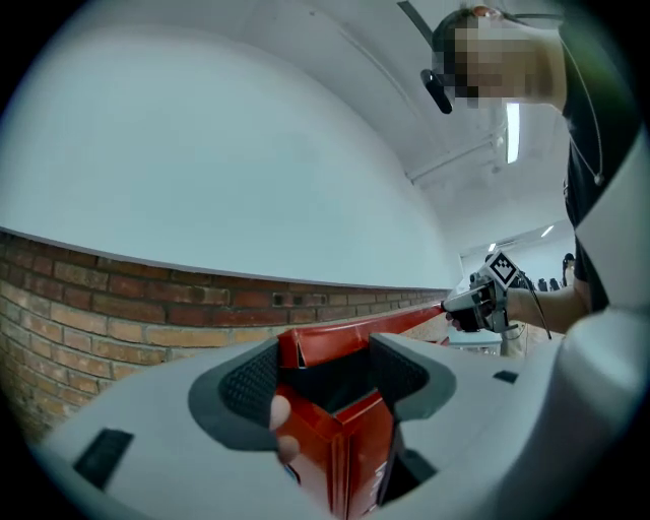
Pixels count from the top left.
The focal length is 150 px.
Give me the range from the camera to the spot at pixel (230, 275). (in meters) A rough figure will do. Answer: Maybe 0.32m.
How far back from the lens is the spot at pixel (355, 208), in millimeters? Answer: The depth is 666mm.
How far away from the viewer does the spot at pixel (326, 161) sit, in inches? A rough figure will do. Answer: 24in.
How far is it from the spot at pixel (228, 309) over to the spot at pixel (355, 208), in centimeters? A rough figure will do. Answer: Around 63cm, point to point.
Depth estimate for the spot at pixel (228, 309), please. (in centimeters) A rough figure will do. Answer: Depth: 38cm.
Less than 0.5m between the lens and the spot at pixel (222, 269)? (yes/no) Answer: yes
